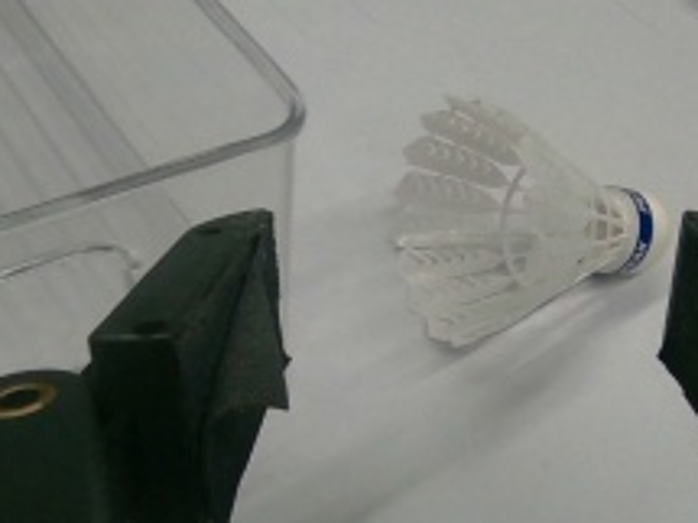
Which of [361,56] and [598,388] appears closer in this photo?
[598,388]

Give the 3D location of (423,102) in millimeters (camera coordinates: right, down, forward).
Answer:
(28, -59, 264)

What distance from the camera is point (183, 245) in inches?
4.11

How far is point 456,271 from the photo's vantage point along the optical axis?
0.692 ft

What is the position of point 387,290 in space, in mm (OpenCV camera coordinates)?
(12, 9, 205)

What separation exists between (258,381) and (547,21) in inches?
10.61

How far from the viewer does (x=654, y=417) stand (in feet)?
0.600

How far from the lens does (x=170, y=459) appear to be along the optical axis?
0.080 m

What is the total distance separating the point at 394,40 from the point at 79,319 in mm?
170

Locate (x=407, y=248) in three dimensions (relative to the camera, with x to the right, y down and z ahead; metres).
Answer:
(0.018, -0.004, 0.215)

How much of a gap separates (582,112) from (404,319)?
0.428 feet

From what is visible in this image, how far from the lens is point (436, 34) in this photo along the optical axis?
0.973 feet

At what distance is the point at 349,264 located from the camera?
0.210 meters

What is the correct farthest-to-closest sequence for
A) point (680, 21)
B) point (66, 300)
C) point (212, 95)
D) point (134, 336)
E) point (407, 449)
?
1. point (680, 21)
2. point (212, 95)
3. point (66, 300)
4. point (407, 449)
5. point (134, 336)

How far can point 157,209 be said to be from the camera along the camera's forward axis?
0.119 meters

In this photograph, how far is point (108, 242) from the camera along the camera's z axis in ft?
0.385

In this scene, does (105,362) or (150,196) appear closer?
(105,362)

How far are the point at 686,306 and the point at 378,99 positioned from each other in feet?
0.593

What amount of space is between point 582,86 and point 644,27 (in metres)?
0.068

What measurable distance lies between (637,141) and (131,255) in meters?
0.209

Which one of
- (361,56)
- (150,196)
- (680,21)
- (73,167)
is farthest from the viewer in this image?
(680,21)

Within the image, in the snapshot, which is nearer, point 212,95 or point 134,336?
point 134,336

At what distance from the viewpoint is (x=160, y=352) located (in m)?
0.076
